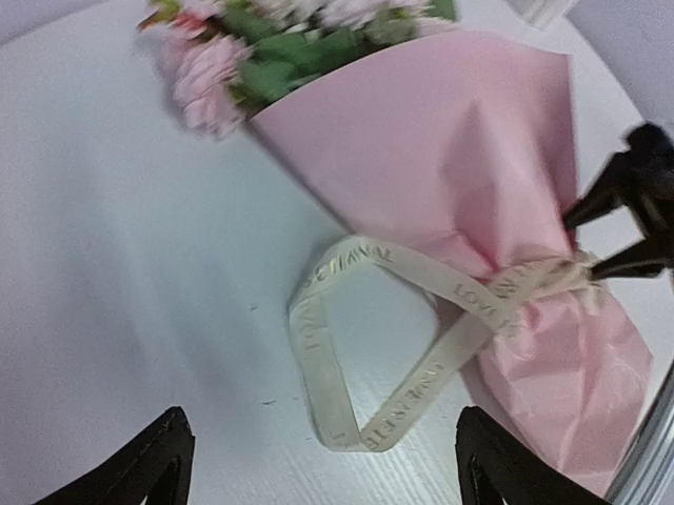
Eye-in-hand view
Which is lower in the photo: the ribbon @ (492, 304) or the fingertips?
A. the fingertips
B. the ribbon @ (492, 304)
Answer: A.
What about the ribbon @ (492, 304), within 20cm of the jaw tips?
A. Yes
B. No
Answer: A.
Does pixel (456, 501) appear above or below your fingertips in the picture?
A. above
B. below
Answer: B.
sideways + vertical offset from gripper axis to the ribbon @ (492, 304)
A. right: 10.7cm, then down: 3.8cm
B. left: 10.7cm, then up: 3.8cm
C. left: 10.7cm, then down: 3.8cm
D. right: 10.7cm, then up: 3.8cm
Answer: A.
